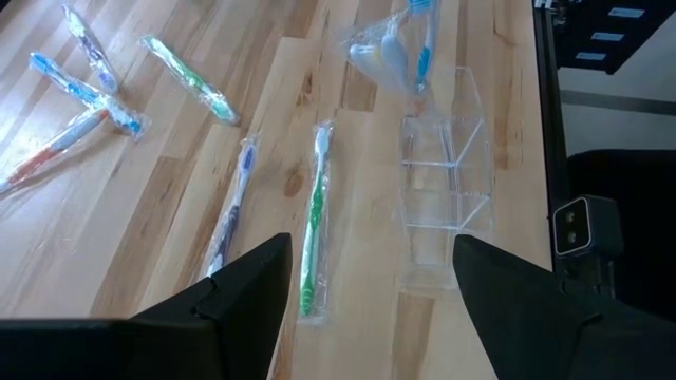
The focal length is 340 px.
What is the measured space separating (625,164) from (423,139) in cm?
52.3

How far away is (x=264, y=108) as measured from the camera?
39.5cm

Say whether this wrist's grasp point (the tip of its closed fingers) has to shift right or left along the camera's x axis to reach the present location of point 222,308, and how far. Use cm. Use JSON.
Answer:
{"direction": "left", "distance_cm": 3.1}

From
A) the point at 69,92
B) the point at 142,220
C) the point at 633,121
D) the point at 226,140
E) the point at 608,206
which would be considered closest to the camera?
the point at 608,206

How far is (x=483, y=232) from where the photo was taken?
0.33m

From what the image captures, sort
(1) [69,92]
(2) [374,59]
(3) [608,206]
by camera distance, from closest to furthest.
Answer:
(2) [374,59]
(3) [608,206]
(1) [69,92]

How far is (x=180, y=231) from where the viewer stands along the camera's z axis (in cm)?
33.5

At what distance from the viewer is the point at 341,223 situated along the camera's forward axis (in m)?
0.33

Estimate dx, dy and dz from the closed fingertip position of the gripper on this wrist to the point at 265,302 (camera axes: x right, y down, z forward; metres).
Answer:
(-0.028, 0.007, -0.029)

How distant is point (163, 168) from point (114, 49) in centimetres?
20.8

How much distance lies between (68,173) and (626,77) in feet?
6.21

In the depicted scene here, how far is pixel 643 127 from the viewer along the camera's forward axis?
1.33m

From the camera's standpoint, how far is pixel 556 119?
0.38 meters

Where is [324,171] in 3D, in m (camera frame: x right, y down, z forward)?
(-0.016, -0.022, 0.353)

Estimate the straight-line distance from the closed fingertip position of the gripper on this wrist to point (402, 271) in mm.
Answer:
214

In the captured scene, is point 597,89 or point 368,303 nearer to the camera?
point 368,303

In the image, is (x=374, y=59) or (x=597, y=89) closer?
(x=374, y=59)

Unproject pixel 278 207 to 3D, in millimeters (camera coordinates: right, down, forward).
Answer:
(-62, 14, 343)

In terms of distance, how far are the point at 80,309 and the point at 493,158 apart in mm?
424

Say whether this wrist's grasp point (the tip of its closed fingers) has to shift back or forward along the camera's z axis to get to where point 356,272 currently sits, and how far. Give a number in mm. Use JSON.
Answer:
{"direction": "forward", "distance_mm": 203}

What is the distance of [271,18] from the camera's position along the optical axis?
0.46 meters

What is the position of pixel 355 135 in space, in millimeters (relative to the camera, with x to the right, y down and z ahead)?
(16, -63, 376)

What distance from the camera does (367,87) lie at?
15.90 inches

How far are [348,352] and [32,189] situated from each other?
0.37 meters

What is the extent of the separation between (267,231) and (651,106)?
1.72 m

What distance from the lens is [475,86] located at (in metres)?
0.40

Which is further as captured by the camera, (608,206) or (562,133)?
(562,133)
